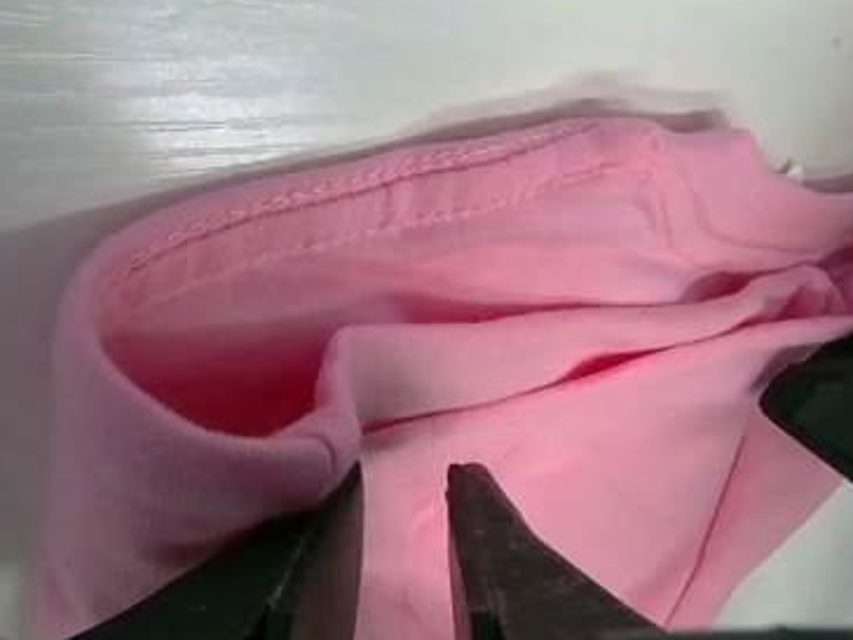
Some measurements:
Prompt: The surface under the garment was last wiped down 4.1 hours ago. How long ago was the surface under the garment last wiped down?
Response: It was last wiped down 4.1 hours ago.

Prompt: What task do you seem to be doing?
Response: I seem to be handling a garment, perhaps to grasp, straighten or fold it.

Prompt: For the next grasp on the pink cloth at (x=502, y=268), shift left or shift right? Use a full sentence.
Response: With respect to the fingers, the pink cloth at (x=502, y=268) is located on the right.

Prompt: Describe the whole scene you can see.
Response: A rumpled pink garment with stitched seams lies on a pale, shiny surface. Two dark gripper fingers reach in from the bottom of the view, and another dark object shows at the right edge.

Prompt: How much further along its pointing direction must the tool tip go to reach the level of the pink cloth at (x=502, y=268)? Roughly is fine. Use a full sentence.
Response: Moving straight along its axis, the tool tip reaches the level of the pink cloth at (x=502, y=268) after 3 centimeters.

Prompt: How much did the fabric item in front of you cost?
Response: I can't tell its price.

